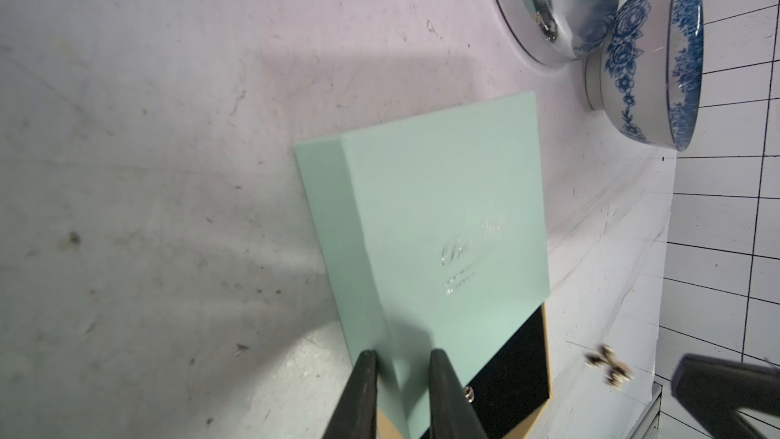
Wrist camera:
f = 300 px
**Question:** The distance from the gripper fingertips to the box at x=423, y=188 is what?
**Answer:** My estimate: 5 centimetres.

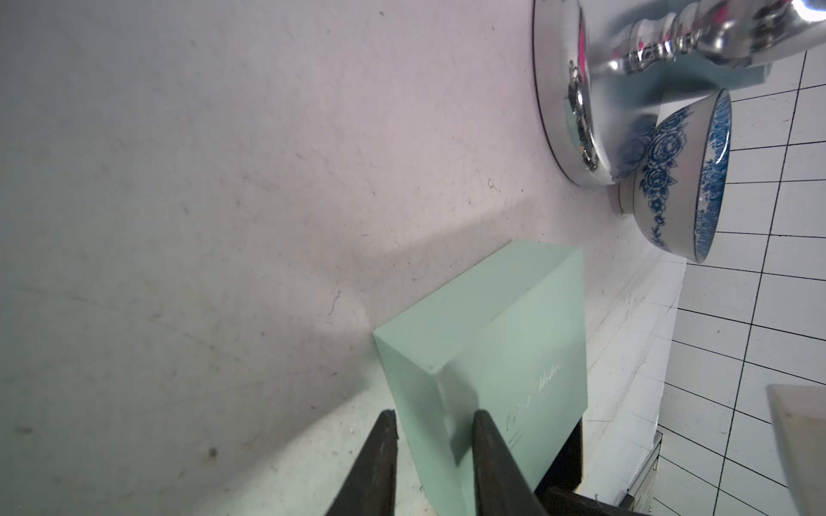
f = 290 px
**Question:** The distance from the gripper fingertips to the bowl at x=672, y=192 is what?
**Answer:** My estimate: 22 centimetres.

